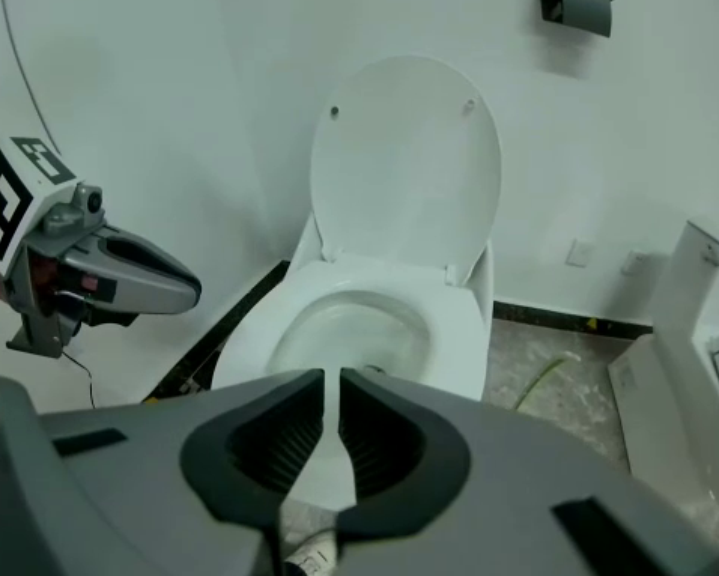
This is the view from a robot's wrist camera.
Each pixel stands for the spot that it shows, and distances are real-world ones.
(1) What is the Euclidean distance between point (330, 203) and point (352, 69)? Use a full sentence.
Solution: Going straight from point (330, 203) to point (352, 69) covers 18.3 inches.
(2) How far into the scene is point (494, 152), counting from the camera? Use a full sentence.
Solution: The range from the camera to point (494, 152) is 12.1 inches.
(3) Tell me how far into the scene point (330, 203) sits, measured from the camera. Use a full sentence.
Solution: Along the camera's viewing axis, point (330, 203) is 18.3 inches out.
(4) Estimate depth: point (208, 72). Use a full sentence.
Solution: Point (208, 72) sits 19.3 inches from the camera.
(5) the depth at point (327, 143)? Use a full sentence.
Solution: Point (327, 143) sits 15.8 inches from the camera.
